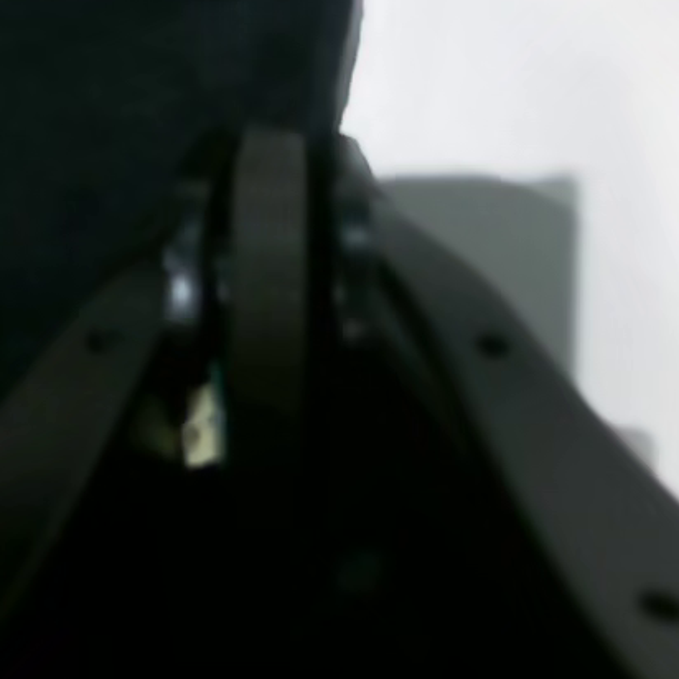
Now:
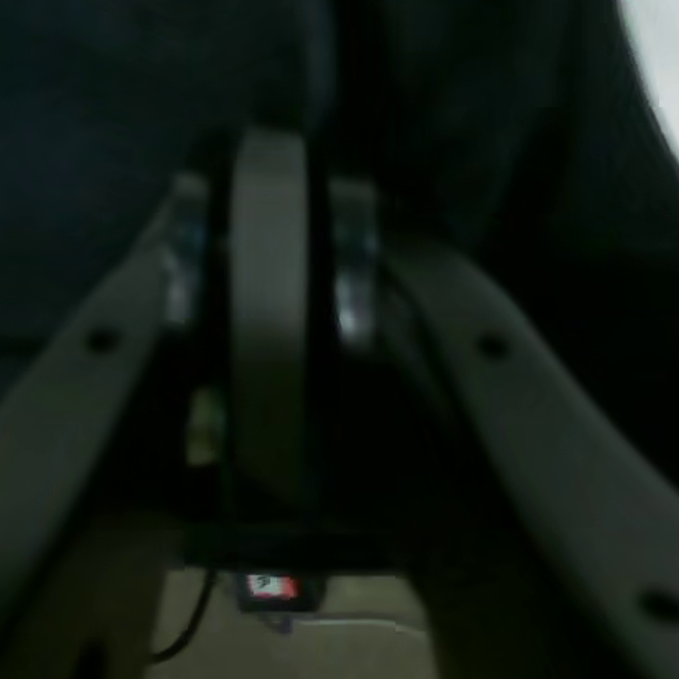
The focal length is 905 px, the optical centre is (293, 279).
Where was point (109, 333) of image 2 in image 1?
on the gripper
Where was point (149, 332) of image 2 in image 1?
on the gripper
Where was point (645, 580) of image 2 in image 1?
on the gripper
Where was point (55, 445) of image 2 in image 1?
on the gripper
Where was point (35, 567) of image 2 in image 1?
on the gripper
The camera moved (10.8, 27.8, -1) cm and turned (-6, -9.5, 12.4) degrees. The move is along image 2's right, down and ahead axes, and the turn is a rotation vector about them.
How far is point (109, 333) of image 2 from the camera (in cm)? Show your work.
Match in image 1: it moves with the camera, so can't triangulate
Estimated depth: about 8.7 cm
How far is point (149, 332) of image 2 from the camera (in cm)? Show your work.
Match in image 1: it moves with the camera, so can't triangulate
Estimated depth: about 8.6 cm
